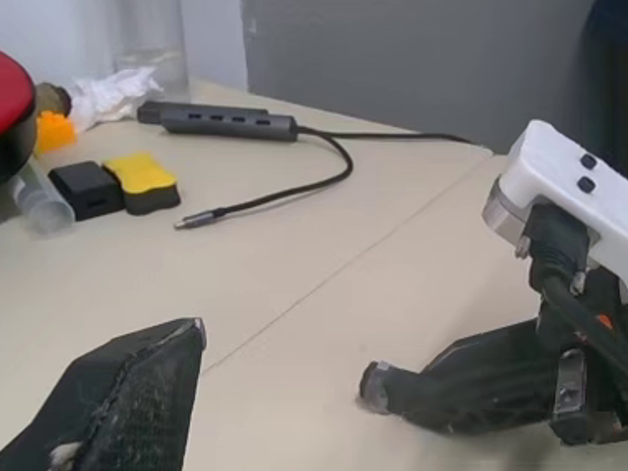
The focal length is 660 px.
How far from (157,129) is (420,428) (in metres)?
0.50

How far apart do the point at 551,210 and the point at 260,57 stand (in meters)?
0.84

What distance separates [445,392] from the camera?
0.880 ft

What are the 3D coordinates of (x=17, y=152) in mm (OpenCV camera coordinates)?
(-211, -58, 492)

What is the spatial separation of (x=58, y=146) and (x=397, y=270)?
0.40m

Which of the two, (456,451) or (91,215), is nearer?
(456,451)

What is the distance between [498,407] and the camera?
0.834 ft

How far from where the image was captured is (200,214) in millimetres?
491

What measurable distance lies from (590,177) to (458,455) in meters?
0.14

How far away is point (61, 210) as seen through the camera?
51.1 centimetres

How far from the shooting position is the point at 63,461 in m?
0.06

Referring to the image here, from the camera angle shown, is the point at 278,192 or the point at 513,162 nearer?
the point at 513,162

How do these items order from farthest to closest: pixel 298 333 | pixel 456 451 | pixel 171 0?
pixel 171 0, pixel 298 333, pixel 456 451

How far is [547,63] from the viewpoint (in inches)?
33.34

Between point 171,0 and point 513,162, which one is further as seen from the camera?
point 171,0

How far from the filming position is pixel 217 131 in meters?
0.67

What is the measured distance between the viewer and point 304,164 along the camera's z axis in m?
0.59

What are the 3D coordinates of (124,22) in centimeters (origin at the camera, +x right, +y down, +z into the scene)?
(-19.4, -22.0, 71.2)

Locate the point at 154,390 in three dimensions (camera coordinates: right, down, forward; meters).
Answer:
(-0.019, 0.019, 0.080)

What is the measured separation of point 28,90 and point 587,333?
19.25 inches

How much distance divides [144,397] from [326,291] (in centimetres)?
32.6

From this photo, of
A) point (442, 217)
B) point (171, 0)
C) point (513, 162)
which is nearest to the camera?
point (513, 162)

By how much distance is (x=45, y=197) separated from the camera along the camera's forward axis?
20.02 inches
